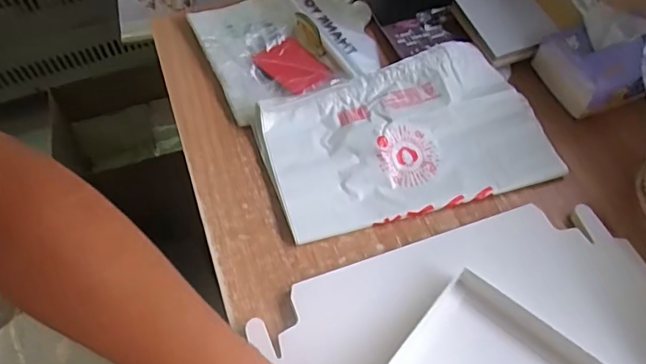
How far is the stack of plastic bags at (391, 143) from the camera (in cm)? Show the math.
Opposite edges: (268, 174), (528, 101)
True span: about 30.4 cm
Span in the image = sqrt((528 - 268)^2 + (174 - 101)^2) = 270 px
Focal length: about 530 px
Distance = focal length * true span / span in the image = 530 * 30.4 / 270 = 59.7 cm
